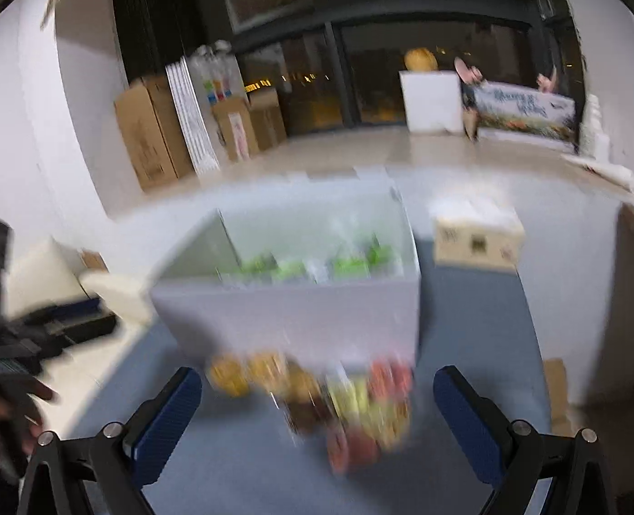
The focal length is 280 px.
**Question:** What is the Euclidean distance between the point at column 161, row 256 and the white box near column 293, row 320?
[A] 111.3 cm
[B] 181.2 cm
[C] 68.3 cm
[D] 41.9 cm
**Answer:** C

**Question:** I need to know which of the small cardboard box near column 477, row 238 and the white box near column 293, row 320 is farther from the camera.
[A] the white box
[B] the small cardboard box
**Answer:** B

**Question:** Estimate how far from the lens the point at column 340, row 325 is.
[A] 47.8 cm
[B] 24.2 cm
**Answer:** B

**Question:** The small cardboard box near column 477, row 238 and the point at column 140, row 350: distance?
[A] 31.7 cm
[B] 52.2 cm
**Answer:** B

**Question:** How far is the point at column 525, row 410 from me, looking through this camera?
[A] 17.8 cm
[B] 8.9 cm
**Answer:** A

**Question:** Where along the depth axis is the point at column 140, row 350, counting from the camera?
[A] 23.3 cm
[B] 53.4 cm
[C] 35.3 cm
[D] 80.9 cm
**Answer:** C

